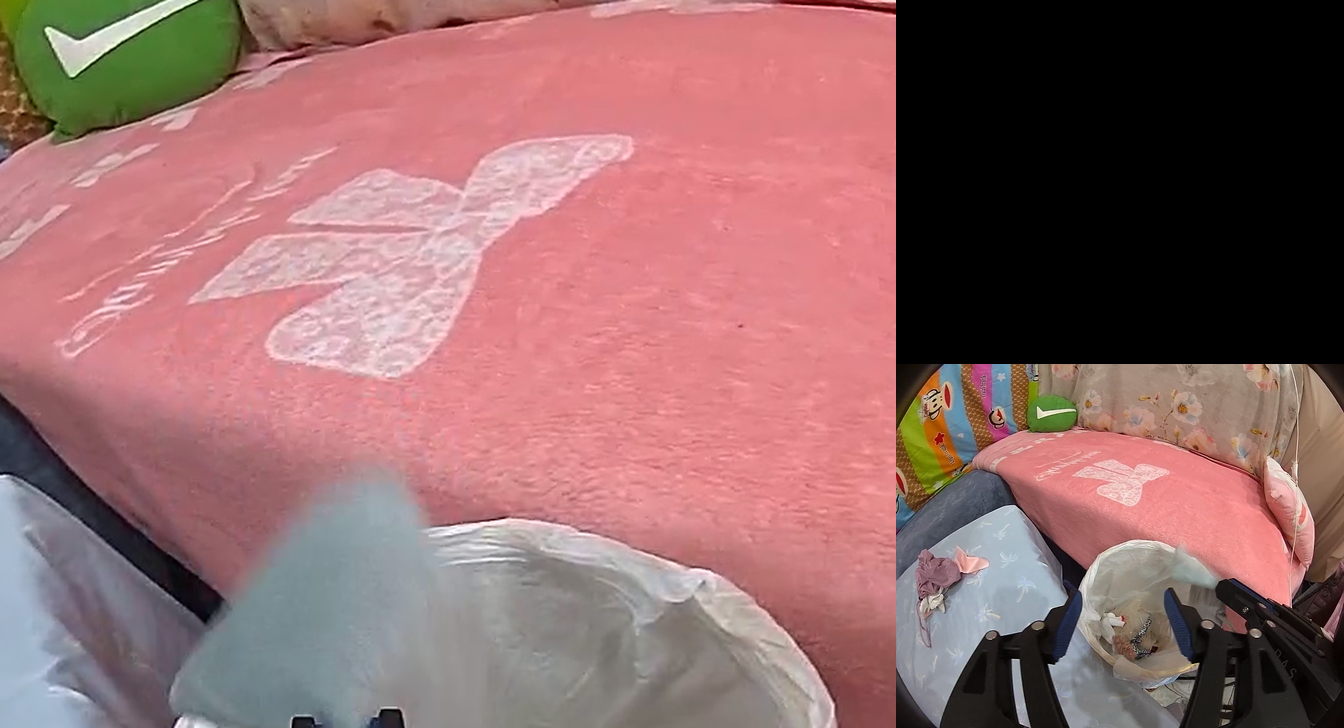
Query: Give me the depth of the bin near (758,664).
Result: 9.7 inches
Query: Does pixel (186,443) lie farther from the camera than pixel (412,474)? (yes/no)
Result: yes
Query: I want to know how far pixel (707,285) is from the bin near (758,664).
Result: 7.6 inches
Query: For pixel (131,112) and pixel (146,632), whose distance to the camera is larger?
Result: pixel (131,112)
Query: Which one is closer up, pixel (161,195) or pixel (707,285)?
Result: pixel (707,285)
Query: Please compute the straight-line distance between pixel (186,443) and pixel (161,195).
Result: 15.2 inches
Query: How distant is pixel (131,112) from pixel (412,474)?
Result: 40.0 inches
Query: In three-dimensional space, how far apart are pixel (146,632) and pixel (29,263)?
Result: 17.0 inches
